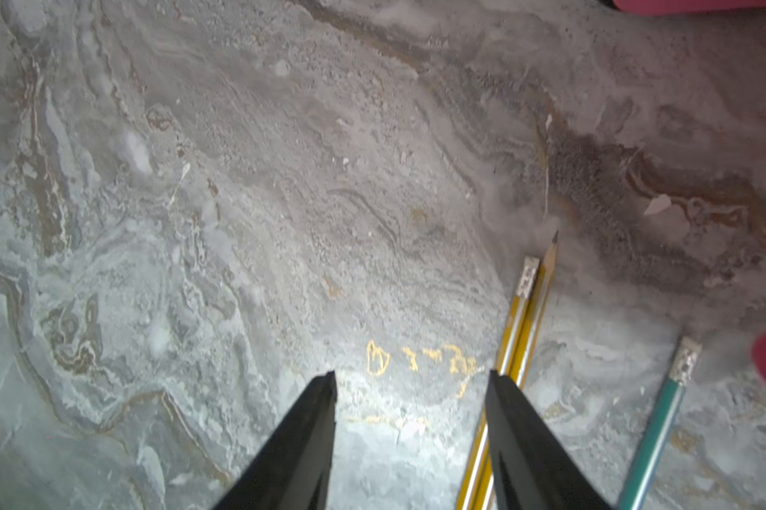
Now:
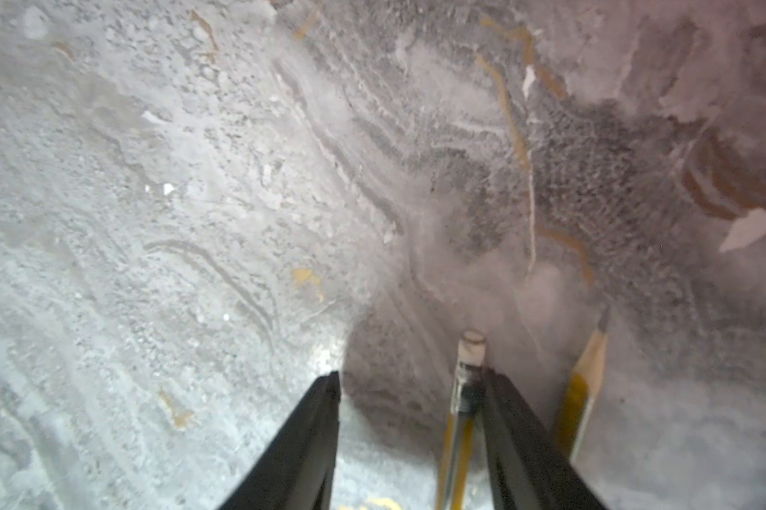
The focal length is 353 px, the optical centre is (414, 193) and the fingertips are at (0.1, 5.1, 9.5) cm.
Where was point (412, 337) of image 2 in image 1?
[476, 251]
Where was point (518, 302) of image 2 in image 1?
[536, 234]
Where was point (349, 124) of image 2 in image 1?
[452, 135]
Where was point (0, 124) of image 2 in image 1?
[252, 118]
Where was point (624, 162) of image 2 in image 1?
[595, 165]
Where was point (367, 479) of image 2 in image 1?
[442, 332]
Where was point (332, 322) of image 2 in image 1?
[431, 240]
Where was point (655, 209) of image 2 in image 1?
[611, 190]
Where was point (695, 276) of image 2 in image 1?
[631, 226]
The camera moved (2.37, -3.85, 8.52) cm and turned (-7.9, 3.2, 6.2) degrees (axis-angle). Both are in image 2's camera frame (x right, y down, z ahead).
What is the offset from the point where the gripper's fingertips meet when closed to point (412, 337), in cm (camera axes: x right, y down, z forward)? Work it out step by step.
Same point in image 1: (476, 251)
Lens distortion: small
Corrected for the turn = (476, 251) rotated by (7.9, -3.2, -6.2) degrees = (458, 196)
Disparity in y = 196 - 337 = -141 px
Pixels from centre = 196 - 193 = 3 px
Depth = (focal length * move down - pixels from centre * move ahead) / disparity = (353 * (-3.85) - 3 * 8.52) / (-141) = (-1359.05 - 25.56) / (-141) = -1384.61 / (-141) = 9.8 cm
Right of the camera: about 0.0 cm
Down from the camera: about 3.8 cm
From the fingertips = (right, down, depth) - fingertips = (0.0, 3.8, 9.8) - (0.1, 5.1, 9.5) = (-0.1, -1.3, 0.3) cm
Between the fingers? maybe
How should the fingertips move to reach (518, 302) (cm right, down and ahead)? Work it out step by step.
Same point in image 1: (536, 234)
Lens distortion: small
Corrected for the turn = (536, 234) rotated by (7.9, -3.2, -6.2) degrees = (515, 173)
Disparity in y = 173 - 302 = -129 px
Pixels from centre = 173 - 193 = -20 px
Depth = (focal length * move down - pixels from centre * move ahead) / disparity = (353 * (-3.85) - (-20) * 8.52) / (-129) = (-1359.05 - (-170.4)) / (-129) = -1188.65 / (-129) = 9.2 cm
Right of the camera = (x - centre x) * depth / focal length = (518 - 414) * 9.2 / 353 = 2.7 cm
Down from the camera = (y - centre y) * depth / focal length = (302 - 193) * 9.2 / 353 = 2.8 cm
From the fingertips = (right, down, depth) - fingertips = (2.7, 2.8, 9.2) - (0.1, 5.1, 9.5) = (2.6, -2.3, -0.3) cm
Between the fingers? no
